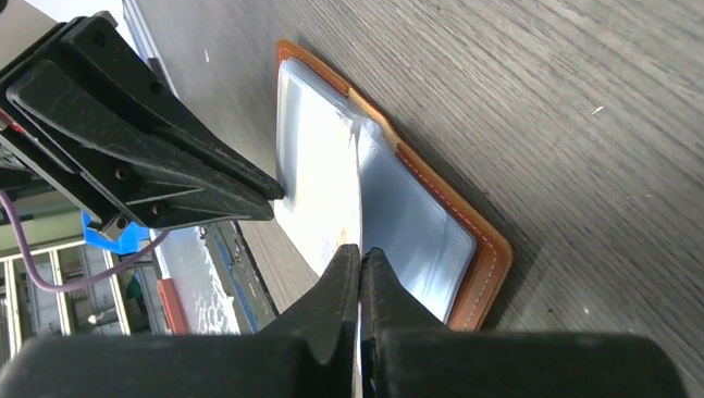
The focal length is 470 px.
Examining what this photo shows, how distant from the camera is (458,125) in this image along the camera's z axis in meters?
0.145

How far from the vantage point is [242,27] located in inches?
11.65

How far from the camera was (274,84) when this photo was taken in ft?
0.875

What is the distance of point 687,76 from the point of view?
3.43 inches

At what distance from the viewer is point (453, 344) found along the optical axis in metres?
0.034

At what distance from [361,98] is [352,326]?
0.119 metres

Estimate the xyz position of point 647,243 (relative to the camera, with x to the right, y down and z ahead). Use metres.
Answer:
(0.065, 0.010, 0.100)

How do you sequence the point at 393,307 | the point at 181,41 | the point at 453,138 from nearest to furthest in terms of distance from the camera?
the point at 393,307 < the point at 453,138 < the point at 181,41

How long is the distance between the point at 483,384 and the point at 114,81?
0.238 m

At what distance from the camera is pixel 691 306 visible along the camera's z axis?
0.095 meters

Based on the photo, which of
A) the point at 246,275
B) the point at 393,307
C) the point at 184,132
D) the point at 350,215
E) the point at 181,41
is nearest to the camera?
the point at 393,307

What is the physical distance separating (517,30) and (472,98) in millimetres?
24

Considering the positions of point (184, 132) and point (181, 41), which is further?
point (181, 41)

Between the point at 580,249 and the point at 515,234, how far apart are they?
21 mm

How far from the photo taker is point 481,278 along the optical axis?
0.136 m

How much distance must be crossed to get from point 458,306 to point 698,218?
7.2 centimetres

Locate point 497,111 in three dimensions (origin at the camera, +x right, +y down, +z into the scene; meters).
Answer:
(0.041, -0.025, 0.130)

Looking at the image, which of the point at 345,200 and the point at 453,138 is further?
the point at 345,200

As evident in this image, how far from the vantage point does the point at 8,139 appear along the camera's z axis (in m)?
0.216

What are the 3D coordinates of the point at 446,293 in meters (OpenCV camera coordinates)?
(0.030, 0.029, 0.145)

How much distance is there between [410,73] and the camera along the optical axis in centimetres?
16.1

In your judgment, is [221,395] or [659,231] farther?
[659,231]

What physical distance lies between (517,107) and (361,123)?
6.4 cm
